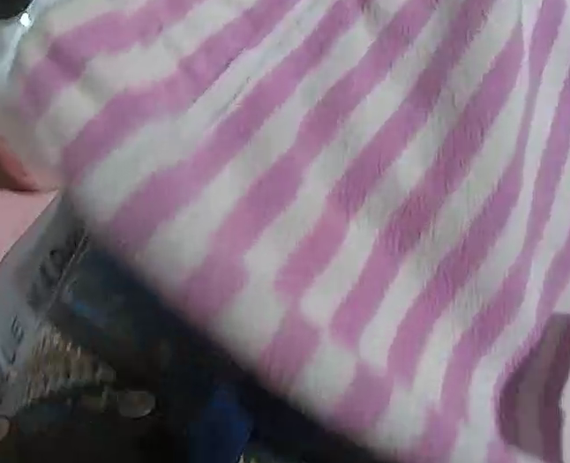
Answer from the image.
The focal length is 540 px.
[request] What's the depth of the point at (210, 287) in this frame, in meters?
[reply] about 0.085 meters
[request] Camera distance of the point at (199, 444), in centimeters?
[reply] about 7.7 centimeters
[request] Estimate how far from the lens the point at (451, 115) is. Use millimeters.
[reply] about 109 millimeters
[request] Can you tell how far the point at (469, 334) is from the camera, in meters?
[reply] about 0.098 meters
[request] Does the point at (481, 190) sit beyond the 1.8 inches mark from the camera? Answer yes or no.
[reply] yes
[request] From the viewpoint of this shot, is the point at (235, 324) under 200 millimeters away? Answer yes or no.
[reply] yes
